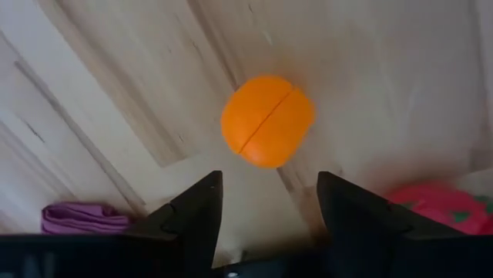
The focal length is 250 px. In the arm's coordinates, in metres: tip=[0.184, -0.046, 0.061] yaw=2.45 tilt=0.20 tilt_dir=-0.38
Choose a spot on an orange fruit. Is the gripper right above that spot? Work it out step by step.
Orange fruit: at (267, 118)
Where the gripper would land: (277, 156)
Offset right in the image ~ -0.007 m
Offset up in the image ~ 0.019 m
Image right, in the arm's axes = (cos(yaw), sin(yaw)) = (cos(2.45), sin(2.45)) = (-0.770, 0.638)
Image up, in the arm's axes = (-sin(yaw), cos(yaw)) = (-0.638, -0.770)
Move = offset right * image right + offset up * image up = -0.007 * (-0.770, 0.638) + 0.019 * (-0.638, -0.770) = (-0.007, -0.019) m
Goal = tip + move = (0.184, -0.046) + (-0.007, -0.019) = (0.177, -0.065) m
Distance to move = sqrt((-0.007)**2 + (-0.019)**2) = 0.02025 m
Lined up (within 0.02 m)? 0.02025 >= 0.02, so no
